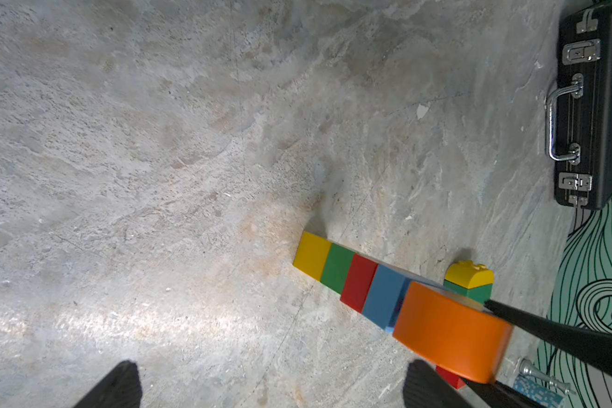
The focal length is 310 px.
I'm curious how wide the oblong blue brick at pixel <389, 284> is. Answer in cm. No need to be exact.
2 centimeters
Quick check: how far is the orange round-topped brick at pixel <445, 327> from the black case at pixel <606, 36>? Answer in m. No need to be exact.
0.55 meters
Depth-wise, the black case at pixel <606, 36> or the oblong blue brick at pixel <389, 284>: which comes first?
the oblong blue brick
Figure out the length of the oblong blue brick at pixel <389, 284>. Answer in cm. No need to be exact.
3 centimeters
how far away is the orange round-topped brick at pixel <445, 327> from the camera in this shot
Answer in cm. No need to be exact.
16 centimeters
